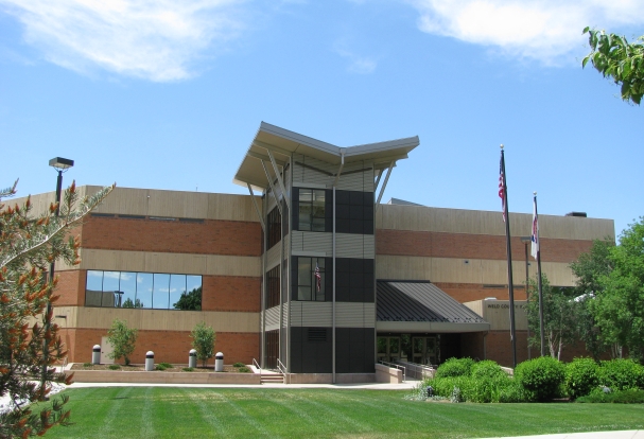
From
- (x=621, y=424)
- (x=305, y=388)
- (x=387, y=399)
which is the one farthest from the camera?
(x=305, y=388)

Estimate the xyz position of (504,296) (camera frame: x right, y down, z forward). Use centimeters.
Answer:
(1233, 520, 4538)

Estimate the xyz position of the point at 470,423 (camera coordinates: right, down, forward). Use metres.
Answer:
(3.46, 4.76, 15.65)

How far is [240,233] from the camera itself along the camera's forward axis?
42.1 m

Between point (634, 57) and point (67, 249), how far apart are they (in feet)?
21.5

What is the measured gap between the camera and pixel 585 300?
39.6 metres

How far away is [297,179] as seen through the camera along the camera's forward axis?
3497cm

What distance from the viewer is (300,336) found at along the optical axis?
1337 inches

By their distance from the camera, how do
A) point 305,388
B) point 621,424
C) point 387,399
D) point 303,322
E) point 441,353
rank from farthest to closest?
point 441,353
point 303,322
point 305,388
point 387,399
point 621,424

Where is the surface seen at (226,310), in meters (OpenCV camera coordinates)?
(-5.84, 5.55, 41.09)

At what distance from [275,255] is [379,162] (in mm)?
7860

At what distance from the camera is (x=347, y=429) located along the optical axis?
14.9 meters

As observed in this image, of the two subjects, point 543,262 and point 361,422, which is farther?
point 543,262

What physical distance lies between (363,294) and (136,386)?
41.3ft

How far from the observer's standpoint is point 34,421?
275 inches

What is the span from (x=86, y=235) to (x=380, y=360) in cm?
1877

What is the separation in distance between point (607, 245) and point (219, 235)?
24.2 meters

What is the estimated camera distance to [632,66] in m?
7.38

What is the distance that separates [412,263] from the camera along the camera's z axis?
4375 cm

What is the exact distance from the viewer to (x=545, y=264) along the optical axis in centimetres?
4622

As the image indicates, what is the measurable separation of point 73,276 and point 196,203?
8379 millimetres

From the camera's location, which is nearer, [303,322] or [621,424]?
[621,424]
